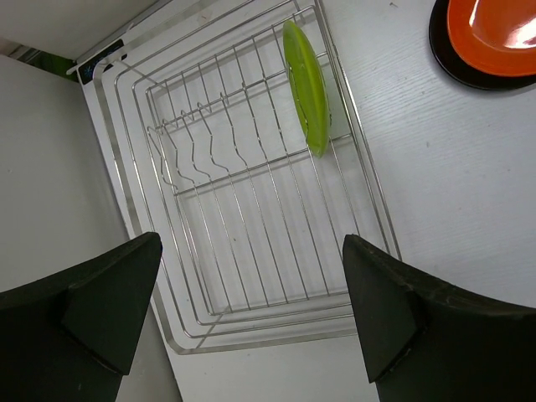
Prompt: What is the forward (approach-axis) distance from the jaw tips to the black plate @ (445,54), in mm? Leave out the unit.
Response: 287

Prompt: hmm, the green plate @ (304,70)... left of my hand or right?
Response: right

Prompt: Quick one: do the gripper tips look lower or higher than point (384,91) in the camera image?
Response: lower

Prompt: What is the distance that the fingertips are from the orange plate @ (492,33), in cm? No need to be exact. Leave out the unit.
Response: 40

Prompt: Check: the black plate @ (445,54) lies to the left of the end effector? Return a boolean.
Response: false

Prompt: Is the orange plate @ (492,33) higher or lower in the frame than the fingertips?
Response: higher

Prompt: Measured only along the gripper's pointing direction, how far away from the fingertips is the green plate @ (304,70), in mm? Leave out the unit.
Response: 216

